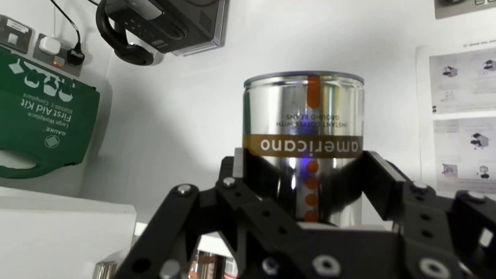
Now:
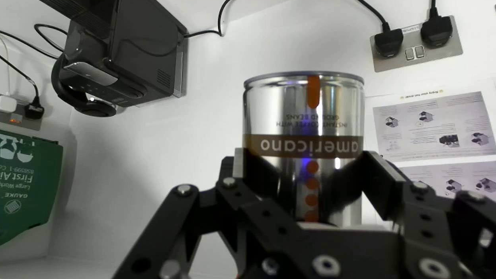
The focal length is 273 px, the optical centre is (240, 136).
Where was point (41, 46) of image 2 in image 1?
out of view
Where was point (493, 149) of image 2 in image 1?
out of view
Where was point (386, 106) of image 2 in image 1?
[445, 55]
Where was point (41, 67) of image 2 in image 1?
[84, 16]
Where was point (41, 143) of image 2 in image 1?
[81, 87]
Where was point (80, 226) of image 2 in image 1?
[111, 170]
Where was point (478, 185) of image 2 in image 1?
out of view
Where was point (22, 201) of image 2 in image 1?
[61, 138]
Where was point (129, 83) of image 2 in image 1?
[172, 20]
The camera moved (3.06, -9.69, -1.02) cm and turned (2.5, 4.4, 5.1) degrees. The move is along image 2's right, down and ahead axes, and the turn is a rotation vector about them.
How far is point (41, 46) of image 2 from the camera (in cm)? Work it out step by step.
In image 1: out of view, so can't triangulate
Depth by eye ≈ 88.4 cm
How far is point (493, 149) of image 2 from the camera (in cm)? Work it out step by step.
In image 1: out of view, so can't triangulate
Depth by eye ≈ 44.6 cm
